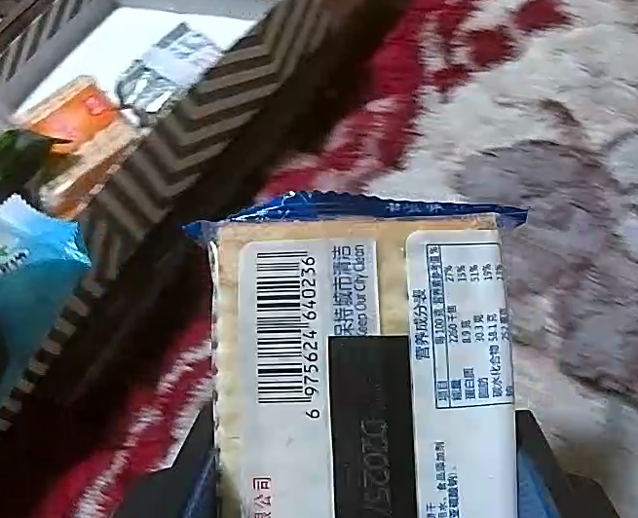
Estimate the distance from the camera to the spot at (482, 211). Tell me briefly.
The spot at (482, 211) sits about 120 millimetres away.
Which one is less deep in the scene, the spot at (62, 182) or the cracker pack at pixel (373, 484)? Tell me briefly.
Closer: the cracker pack at pixel (373, 484)
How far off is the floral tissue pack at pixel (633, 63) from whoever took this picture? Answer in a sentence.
I don't see the floral tissue pack anywhere in the frame.
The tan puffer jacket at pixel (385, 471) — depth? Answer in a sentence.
No tan puffer jacket in view, so I can't say.
